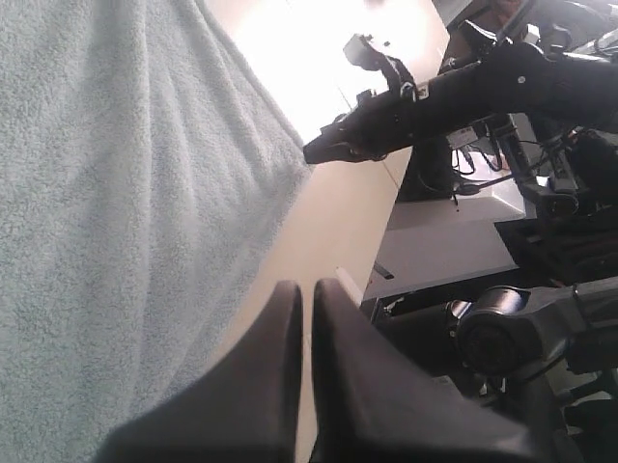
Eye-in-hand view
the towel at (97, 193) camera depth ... 34cm.
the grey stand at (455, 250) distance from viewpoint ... 124cm.
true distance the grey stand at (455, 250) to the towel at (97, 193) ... 105cm.
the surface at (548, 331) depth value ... 38cm.
